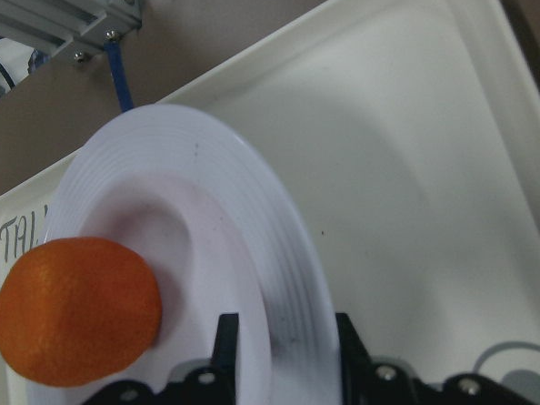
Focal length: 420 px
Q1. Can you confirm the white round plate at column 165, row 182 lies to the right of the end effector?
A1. No.

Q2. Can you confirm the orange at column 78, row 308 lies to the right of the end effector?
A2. No.

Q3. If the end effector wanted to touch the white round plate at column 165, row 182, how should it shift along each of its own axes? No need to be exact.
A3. The gripper should go 5 centimetres to the left, 6 centimetres up and 4 centimetres forward.

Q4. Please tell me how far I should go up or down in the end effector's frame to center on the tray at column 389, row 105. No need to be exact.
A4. For the arm to point straight at the tray at column 389, row 105, its up/down shift in the gripper frame is 9 centimetres up.

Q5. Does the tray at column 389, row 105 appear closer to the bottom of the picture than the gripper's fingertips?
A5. No.

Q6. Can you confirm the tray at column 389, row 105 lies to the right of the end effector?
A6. Yes.

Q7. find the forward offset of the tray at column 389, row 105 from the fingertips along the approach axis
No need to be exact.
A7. About 3 centimetres.

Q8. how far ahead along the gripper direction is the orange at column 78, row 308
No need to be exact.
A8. I'd say 2 centimetres.

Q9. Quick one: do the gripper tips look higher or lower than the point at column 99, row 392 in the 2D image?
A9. In the 2D image, the gripper tips appear higher than the point at column 99, row 392.

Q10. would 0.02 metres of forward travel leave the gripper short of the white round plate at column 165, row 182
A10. Yes.

